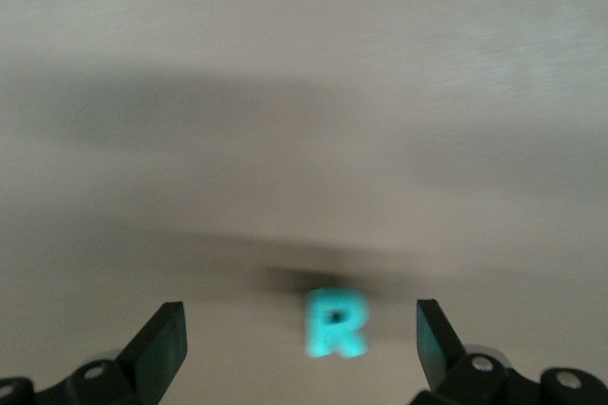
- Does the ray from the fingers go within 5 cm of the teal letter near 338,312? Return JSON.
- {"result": true}
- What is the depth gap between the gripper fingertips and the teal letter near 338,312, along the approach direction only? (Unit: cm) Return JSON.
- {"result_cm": 3.0}
